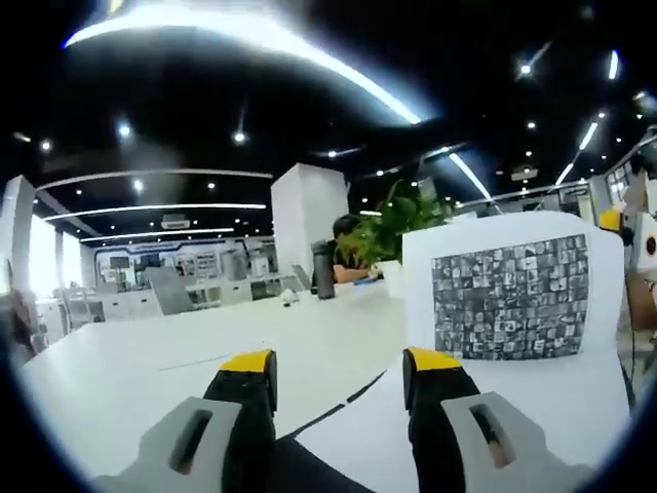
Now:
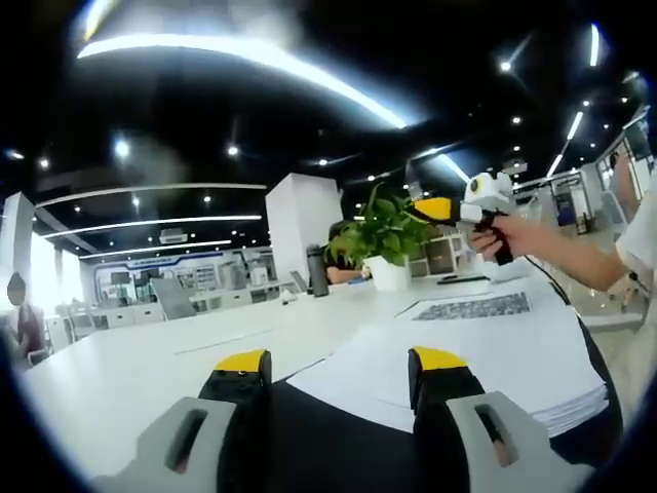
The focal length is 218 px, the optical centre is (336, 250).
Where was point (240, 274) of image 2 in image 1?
[241, 264]
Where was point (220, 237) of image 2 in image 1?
[222, 225]
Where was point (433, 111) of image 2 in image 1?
[447, 109]
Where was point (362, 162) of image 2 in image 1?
[371, 156]
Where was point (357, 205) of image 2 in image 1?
[364, 200]
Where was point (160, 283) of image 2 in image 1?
[157, 273]
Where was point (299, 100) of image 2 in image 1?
[310, 88]
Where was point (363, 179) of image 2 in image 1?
[372, 173]
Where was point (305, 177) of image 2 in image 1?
[312, 168]
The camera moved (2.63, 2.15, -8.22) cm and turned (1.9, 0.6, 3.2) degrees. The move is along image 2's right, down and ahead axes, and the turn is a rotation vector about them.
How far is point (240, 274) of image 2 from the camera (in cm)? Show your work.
Match in image 1: (241, 264)
Lens distortion: too large to triangulate
Depth by eye ≈ 338.2 cm
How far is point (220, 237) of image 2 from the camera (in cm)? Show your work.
Match in image 1: (222, 225)
Lens distortion: too large to triangulate
Depth by eye ≈ 549.4 cm
